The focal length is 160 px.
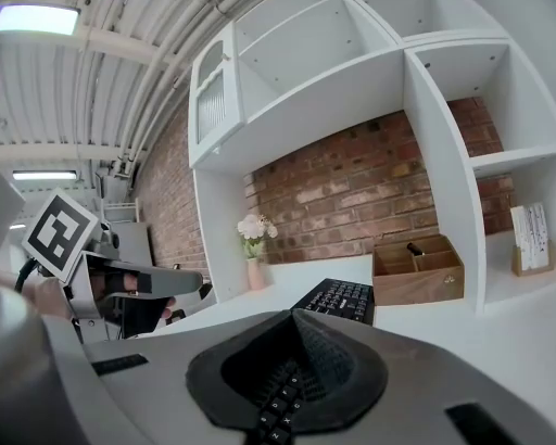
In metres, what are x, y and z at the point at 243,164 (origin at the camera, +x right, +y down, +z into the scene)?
(-0.143, -0.240, 0.660)

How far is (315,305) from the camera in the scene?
0.316 metres

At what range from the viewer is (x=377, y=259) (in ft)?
1.257

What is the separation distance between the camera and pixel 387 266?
37.6 centimetres

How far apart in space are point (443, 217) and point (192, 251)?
1531 mm

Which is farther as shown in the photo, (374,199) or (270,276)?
(270,276)

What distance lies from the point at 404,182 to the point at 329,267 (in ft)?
1.283

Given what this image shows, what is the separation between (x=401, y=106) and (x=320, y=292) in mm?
597

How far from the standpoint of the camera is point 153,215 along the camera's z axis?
196.6 centimetres

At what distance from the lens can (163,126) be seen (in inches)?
68.21

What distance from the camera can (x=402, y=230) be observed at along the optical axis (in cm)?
46.3

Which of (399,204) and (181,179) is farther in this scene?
(181,179)

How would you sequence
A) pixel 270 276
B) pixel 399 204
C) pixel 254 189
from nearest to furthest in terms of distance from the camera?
1. pixel 399 204
2. pixel 270 276
3. pixel 254 189

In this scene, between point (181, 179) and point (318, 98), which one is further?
point (181, 179)

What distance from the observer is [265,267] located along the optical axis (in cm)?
71.3

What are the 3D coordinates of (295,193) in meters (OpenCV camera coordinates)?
(0.077, -0.125, 0.700)

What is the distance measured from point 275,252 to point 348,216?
1.262ft

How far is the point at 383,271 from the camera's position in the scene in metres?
0.376

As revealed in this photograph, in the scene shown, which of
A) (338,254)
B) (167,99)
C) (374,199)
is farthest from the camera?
(167,99)

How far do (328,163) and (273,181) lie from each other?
0.277m

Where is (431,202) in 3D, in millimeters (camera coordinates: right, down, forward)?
(494, -70, 402)

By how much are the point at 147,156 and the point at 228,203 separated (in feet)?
8.548

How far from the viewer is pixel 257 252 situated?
63.7cm
